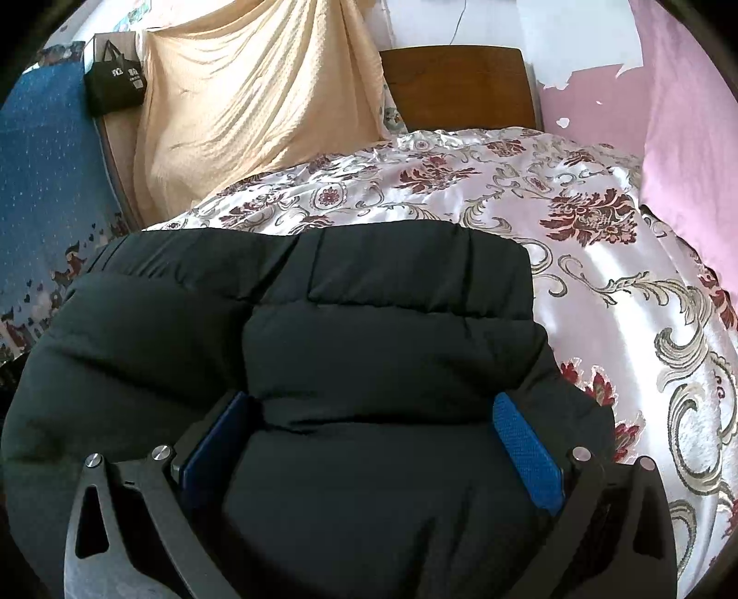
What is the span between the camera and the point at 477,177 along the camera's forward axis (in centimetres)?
42.3

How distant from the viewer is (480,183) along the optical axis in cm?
40.2

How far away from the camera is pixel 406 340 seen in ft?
0.37

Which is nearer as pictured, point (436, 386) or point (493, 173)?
point (436, 386)

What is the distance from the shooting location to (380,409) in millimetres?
105

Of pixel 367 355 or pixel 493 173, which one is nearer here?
pixel 367 355

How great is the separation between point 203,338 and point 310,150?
3.259 feet

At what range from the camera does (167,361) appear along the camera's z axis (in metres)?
0.12

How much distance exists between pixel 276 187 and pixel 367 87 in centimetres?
84.1

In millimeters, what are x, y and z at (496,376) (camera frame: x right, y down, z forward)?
(52, 27, 107)

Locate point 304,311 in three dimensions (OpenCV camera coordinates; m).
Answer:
(-0.030, 0.000, 0.127)

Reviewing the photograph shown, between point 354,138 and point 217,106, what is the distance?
62.6cm

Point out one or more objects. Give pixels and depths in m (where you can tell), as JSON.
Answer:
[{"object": "bedspread", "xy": [600, 277], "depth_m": 0.191}, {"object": "jacket", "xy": [369, 277]}, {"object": "black bag", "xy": [116, 88]}]

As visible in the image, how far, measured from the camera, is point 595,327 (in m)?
0.16

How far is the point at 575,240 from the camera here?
0.24 meters

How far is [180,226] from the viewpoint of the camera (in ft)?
1.61

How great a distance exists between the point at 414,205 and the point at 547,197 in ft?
0.71

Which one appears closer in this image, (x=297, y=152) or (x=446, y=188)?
(x=446, y=188)
